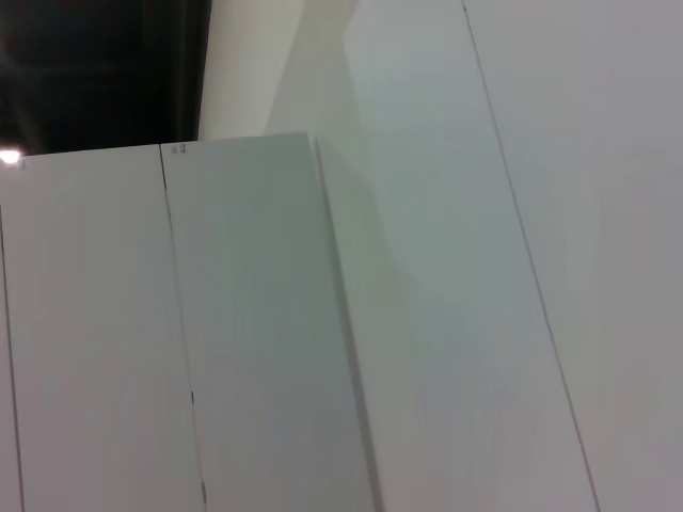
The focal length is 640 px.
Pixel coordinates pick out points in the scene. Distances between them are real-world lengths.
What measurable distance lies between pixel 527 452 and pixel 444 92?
17.63 inches

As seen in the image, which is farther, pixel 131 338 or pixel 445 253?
pixel 131 338

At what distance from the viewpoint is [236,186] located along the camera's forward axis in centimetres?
145.6

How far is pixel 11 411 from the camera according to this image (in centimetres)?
126.5

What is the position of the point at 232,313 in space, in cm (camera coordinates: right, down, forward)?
(-24.9, 11.8, 137.9)

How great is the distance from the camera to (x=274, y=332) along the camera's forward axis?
4.532ft

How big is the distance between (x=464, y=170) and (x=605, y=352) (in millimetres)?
296

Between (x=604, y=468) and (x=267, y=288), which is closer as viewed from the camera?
(x=604, y=468)

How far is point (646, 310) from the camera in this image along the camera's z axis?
1.761 feet

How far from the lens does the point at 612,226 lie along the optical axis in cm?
56.2

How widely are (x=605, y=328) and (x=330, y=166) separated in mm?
855

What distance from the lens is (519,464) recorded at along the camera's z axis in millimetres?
768

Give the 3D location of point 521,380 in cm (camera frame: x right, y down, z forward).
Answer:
(19.6, 13.9, 73.7)

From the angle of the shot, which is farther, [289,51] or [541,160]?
[289,51]

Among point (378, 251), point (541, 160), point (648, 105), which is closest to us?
point (648, 105)

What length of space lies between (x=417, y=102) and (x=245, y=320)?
67.1 cm

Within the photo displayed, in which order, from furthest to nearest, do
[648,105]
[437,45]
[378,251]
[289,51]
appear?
[289,51]
[378,251]
[437,45]
[648,105]

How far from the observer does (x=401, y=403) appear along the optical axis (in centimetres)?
113.4

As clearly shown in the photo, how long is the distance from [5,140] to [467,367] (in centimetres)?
439.1

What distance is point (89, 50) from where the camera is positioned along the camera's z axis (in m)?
3.897

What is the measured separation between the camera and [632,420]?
0.569 metres

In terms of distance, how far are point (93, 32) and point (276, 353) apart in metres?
3.159

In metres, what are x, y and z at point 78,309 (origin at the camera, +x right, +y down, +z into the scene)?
(-0.554, 0.106, 1.333)
